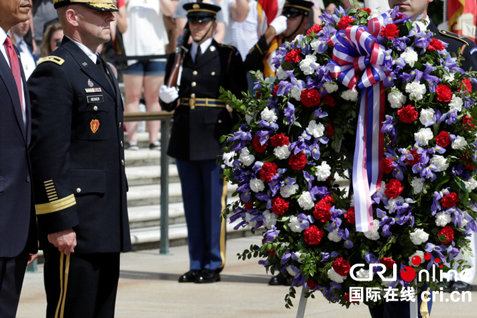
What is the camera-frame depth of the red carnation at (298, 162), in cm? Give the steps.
Edge pixels: (288, 161), (307, 161)
True size across the view ≈ 8.6 cm
Apparent size = 307 - 288 = 19 px
Focal length ≈ 1750 px
Depth = focal length × true size / apparent size = 1750 × 8.6 / 19 = 792.1 cm
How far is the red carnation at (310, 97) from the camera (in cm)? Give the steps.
Edge pixels: (300, 97), (320, 97)
True size across the view ≈ 9.5 cm
Apparent size = 320 - 300 = 20 px
Depth = focal length × true size / apparent size = 1750 × 9.5 / 20 = 831.2 cm
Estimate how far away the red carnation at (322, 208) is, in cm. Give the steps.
Edge pixels: (324, 196), (324, 222)
True size across the view ≈ 12.2 cm
Apparent size = 222 - 196 = 26 px
Depth = focal length × true size / apparent size = 1750 × 12.2 / 26 = 821.2 cm
